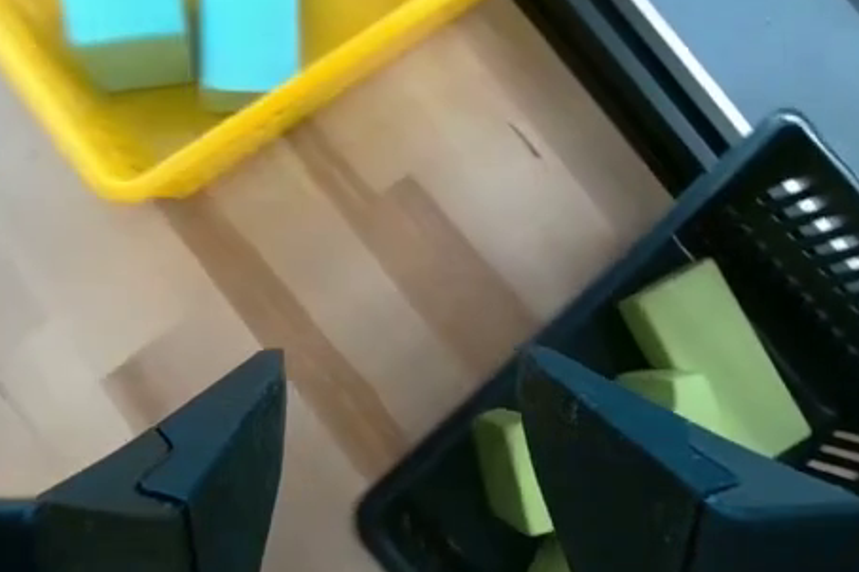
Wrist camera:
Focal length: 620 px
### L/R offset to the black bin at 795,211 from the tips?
Right by 11.6 cm.

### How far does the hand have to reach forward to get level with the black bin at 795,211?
Roughly 7.3 cm.

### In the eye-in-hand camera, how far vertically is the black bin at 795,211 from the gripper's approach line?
Up by 1.0 cm.

